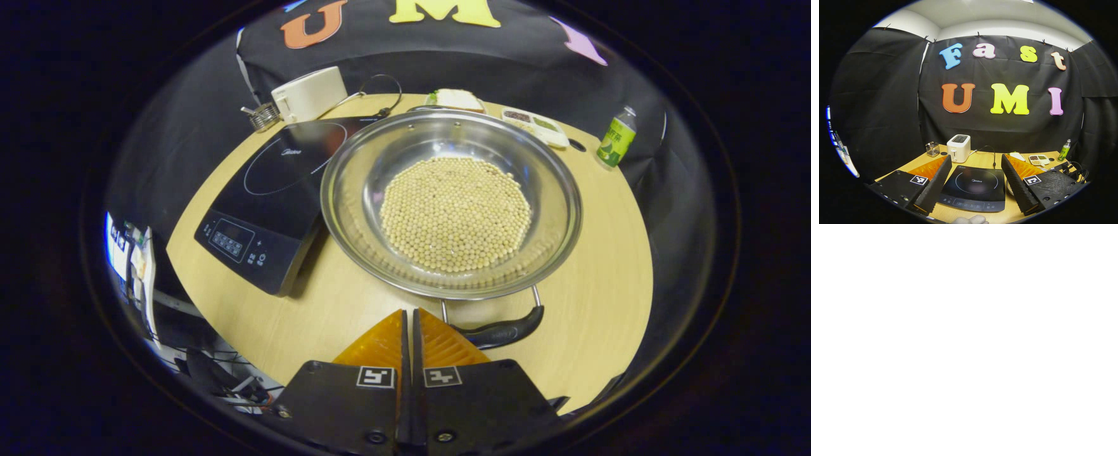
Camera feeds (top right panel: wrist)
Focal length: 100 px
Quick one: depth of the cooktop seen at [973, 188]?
29.6 centimetres
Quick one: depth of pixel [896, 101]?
67.5 centimetres
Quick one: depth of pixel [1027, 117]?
72.6 centimetres
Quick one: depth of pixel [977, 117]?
81.6 centimetres
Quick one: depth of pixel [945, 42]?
86.8 centimetres
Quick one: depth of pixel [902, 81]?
71.4 centimetres
